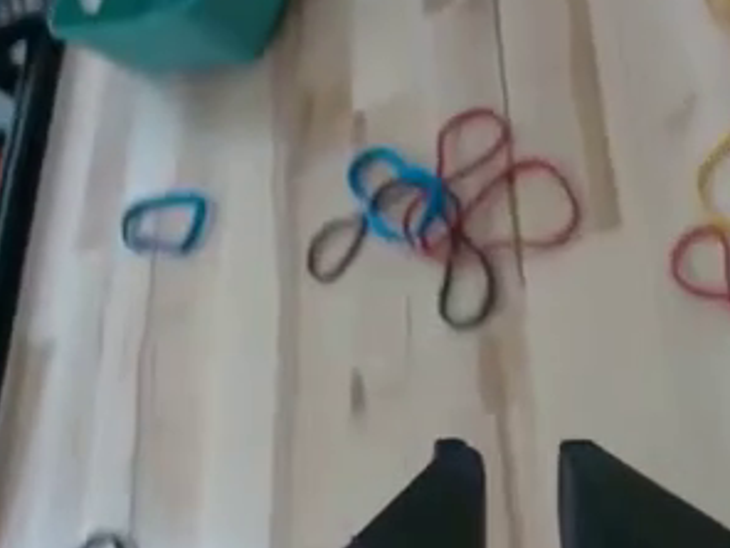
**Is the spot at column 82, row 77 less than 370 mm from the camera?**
nope

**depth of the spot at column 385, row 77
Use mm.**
422 mm

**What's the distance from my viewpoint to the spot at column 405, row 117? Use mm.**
402 mm

